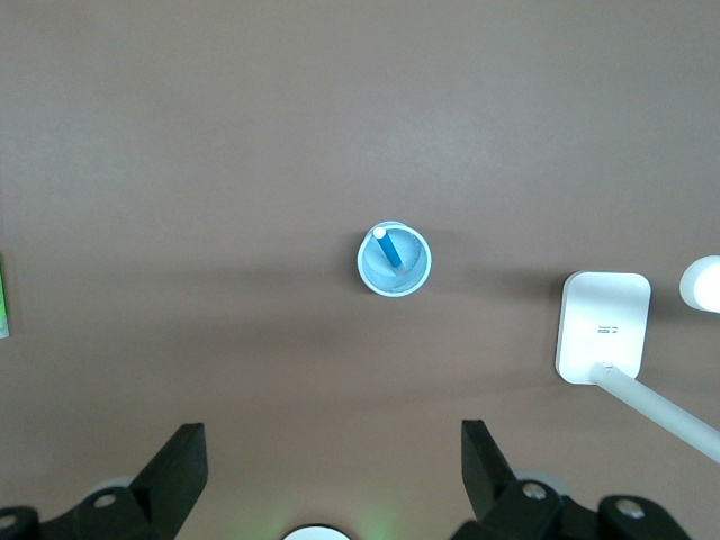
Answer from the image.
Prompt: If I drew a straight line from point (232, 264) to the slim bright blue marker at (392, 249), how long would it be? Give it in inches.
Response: Roughly 9.3 inches.

